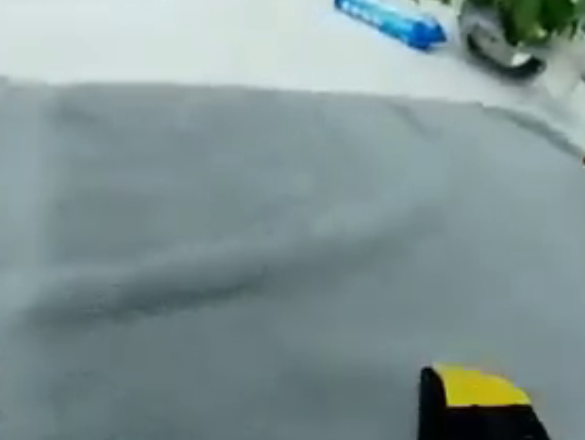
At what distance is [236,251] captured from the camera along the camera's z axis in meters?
0.181

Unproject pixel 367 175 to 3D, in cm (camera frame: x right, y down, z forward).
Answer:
(4.5, -2.5, 26.2)

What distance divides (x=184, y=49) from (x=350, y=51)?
20.5 cm

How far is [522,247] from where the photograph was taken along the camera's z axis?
26.8 cm

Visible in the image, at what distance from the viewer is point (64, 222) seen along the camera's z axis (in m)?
0.158

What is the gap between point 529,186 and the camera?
1.141ft

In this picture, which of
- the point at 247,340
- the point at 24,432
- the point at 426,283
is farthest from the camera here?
the point at 426,283

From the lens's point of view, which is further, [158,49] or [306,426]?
[158,49]

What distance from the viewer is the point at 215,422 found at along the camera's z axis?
125mm

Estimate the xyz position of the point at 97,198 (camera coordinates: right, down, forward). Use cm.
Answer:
(-8.1, -0.8, 17.4)

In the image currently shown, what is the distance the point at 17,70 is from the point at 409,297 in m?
0.258

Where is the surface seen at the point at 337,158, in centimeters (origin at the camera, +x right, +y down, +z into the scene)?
(2.8, -3.5, 26.4)

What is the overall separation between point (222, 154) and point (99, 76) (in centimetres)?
10.3

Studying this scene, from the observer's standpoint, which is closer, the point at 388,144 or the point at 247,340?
the point at 247,340

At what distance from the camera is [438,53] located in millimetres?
619

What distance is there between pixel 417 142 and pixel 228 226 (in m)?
0.191

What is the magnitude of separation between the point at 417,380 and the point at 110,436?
114mm

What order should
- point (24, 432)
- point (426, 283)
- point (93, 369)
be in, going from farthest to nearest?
point (426, 283) → point (93, 369) → point (24, 432)

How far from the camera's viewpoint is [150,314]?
0.144 m

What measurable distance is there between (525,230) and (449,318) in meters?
0.134

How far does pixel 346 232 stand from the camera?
21.5 cm

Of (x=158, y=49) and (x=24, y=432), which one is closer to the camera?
(x=24, y=432)

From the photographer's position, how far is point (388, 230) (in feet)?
0.747
